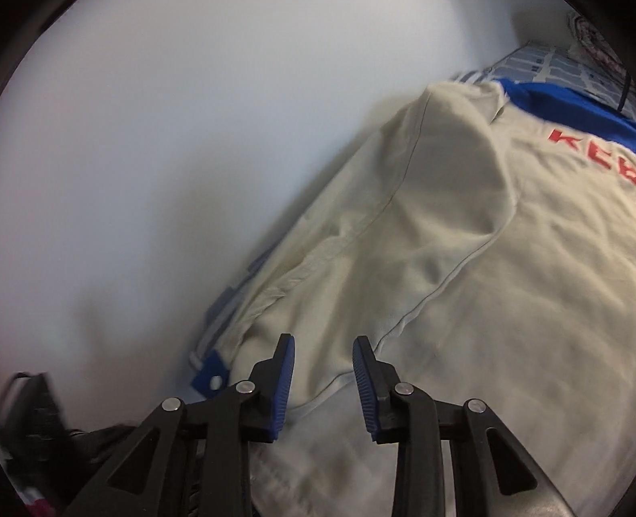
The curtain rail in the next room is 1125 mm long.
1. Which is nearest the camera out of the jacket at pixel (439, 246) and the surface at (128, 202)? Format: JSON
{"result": "jacket at pixel (439, 246)"}
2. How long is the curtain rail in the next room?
1125 mm.
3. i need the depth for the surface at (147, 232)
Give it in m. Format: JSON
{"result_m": 0.236}
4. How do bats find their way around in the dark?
Many bats use echolocation, making high-pitched calls and listening for the echoes.
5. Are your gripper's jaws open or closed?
They are open, with a clear gap between them.
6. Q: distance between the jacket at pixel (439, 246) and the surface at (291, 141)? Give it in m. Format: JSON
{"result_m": 0.219}
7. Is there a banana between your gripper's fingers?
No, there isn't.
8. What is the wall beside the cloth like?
It is a plain, pale wall with soft shadows on it.
